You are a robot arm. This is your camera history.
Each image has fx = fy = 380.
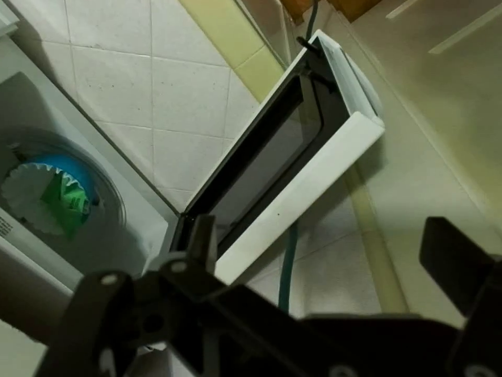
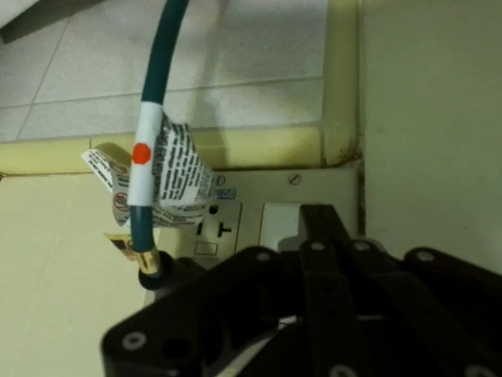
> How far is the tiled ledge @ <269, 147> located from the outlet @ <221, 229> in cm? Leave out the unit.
5.4
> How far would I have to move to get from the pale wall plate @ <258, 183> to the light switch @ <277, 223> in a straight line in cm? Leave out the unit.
2.8
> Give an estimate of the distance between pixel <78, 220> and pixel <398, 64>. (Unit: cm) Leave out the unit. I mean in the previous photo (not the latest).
62.1
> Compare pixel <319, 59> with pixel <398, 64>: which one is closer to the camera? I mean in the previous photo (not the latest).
pixel <319, 59>
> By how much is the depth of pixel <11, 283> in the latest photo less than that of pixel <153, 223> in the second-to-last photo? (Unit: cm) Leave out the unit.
38.1
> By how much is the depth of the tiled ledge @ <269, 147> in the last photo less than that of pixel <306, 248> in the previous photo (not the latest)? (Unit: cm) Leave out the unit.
25.0
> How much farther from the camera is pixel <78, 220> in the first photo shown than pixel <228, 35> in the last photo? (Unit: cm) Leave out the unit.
28.8
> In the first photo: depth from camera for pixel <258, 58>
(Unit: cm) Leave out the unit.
49.7
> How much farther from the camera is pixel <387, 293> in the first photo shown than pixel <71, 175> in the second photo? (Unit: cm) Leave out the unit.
7.6
